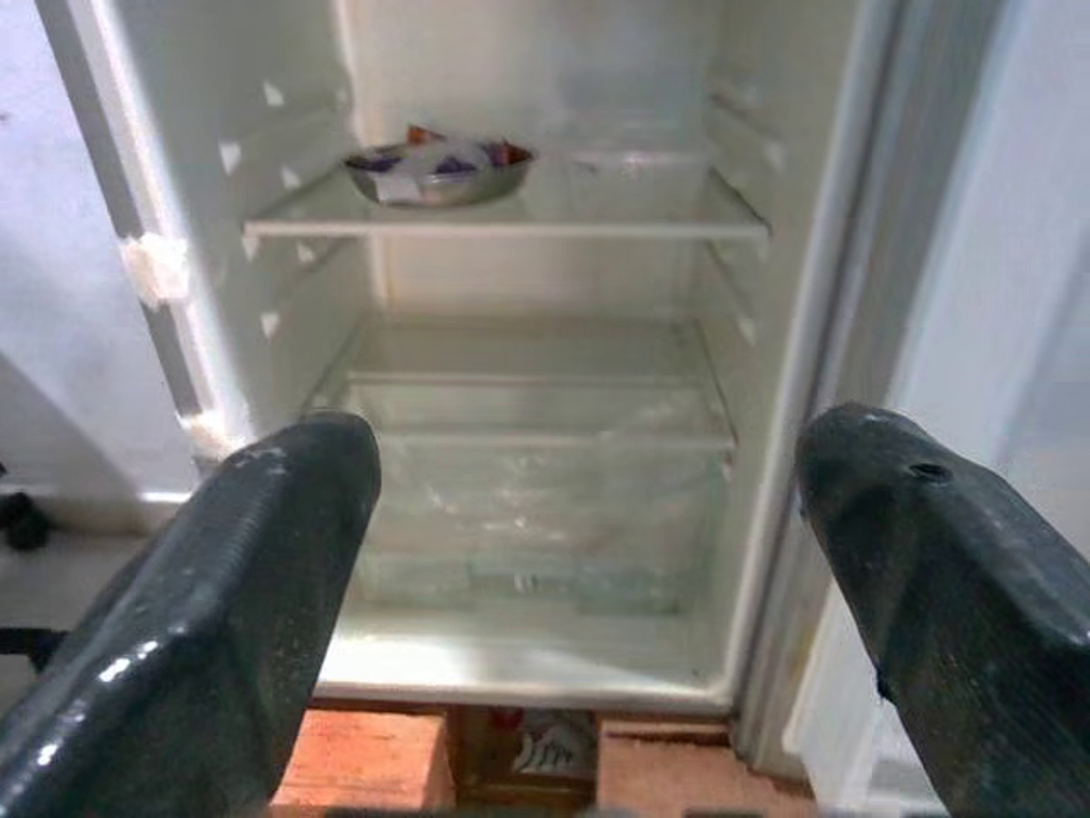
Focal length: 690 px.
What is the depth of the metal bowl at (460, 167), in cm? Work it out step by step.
True size: about 13.7 cm
Endpoints: (346, 167), (528, 167)
Size in pixels = 528 - 346 = 182 px
Depth = focal length * true size / size in pixels = 690 * 13.7 / 182 = 51.9 cm
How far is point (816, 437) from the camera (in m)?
0.10
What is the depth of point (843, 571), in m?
0.09
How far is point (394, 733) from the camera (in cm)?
63.0
